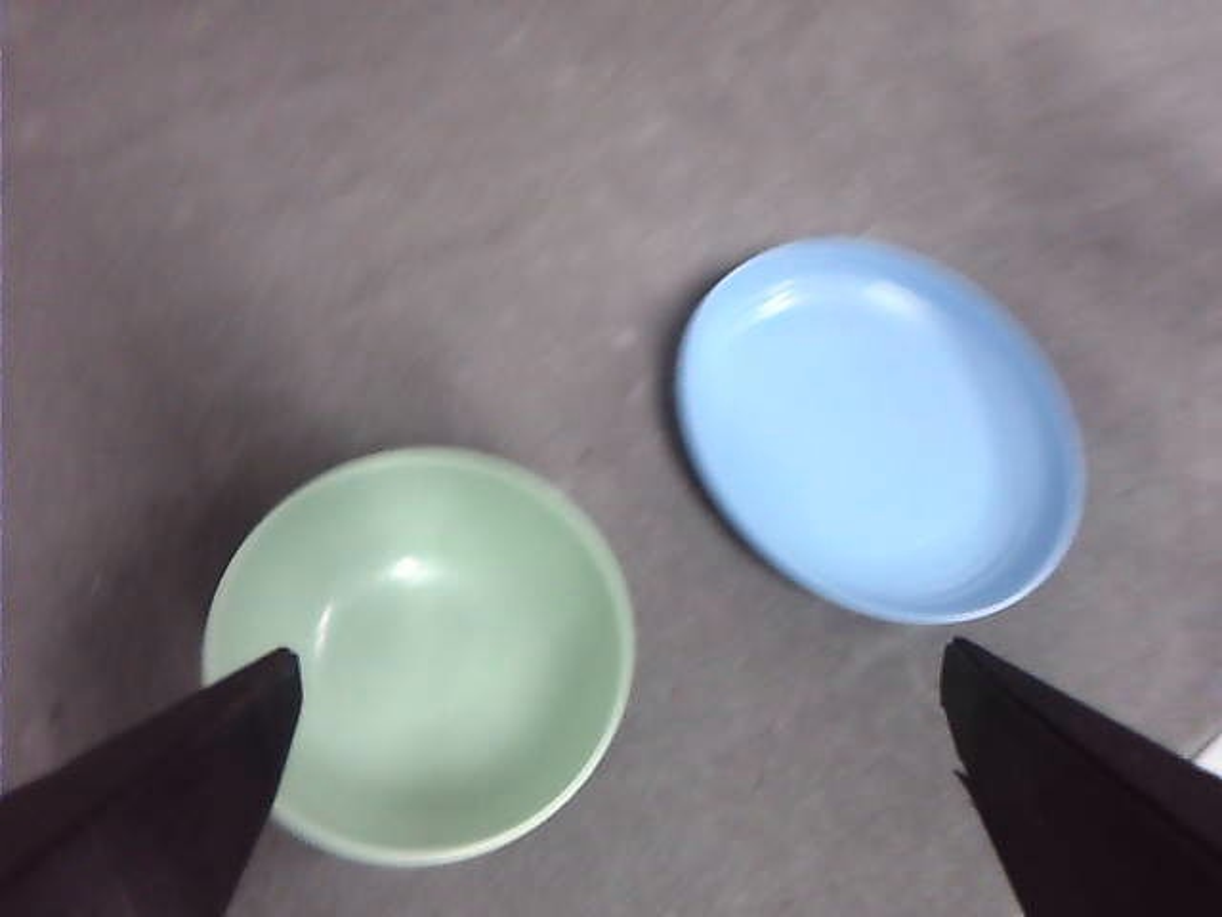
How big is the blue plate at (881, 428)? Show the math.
Real size ≈ 20.2 cm
Opposite edges: (728, 276), (1037, 586)
Size in pixels = sqrt((1037 - 728)^2 + (586 - 276)^2) = 438 px
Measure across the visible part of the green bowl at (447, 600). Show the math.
Real size ≈ 13.7 cm
Opposite edges: (333, 471), (520, 835)
Size in pixels = sqrt((520 - 333)^2 + (835 - 471)^2) = 409 px
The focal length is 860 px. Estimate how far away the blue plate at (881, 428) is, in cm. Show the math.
Depth = focal length * real size / size in pixels = 860 * 20.2 / 438 = 39.7 cm
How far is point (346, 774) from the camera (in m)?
0.299
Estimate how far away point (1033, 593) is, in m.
0.417
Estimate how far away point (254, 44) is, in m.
0.447
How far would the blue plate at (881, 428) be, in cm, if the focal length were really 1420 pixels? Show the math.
Depth = focal length * real size / size in pixels = 1420 * 20.2 / 438 = 65.5 cm
